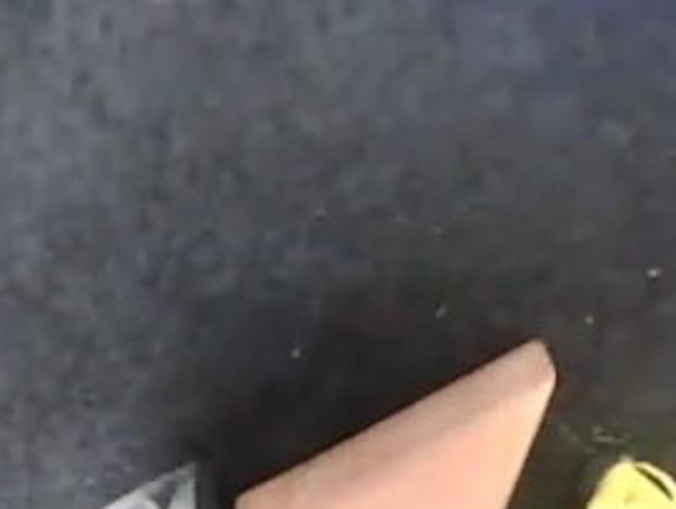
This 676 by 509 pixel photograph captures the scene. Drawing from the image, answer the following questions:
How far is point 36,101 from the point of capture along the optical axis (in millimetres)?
98

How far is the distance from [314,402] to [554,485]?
0.089 ft

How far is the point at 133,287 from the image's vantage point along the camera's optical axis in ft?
0.35

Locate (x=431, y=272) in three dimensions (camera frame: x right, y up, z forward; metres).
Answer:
(0.009, -0.002, 0.106)

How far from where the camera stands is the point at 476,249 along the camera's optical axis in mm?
105

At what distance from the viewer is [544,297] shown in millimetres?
107

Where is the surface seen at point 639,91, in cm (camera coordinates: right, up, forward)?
(2.6, 1.4, 9.9)

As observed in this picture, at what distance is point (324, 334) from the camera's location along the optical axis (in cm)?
10.9

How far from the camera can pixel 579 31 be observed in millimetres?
96

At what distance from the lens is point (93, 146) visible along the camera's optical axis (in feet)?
0.33

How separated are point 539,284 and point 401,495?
0.02 m

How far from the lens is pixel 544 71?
98 millimetres

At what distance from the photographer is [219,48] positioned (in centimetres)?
9.6

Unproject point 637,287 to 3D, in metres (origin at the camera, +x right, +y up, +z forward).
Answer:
(0.028, -0.003, 0.107)

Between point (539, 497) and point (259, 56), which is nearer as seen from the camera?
point (259, 56)

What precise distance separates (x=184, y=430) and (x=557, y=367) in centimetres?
3.8

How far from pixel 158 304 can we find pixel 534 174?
0.04m

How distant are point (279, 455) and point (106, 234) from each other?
0.097 feet

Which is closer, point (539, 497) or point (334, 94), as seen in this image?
point (334, 94)

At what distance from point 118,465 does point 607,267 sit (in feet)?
0.17
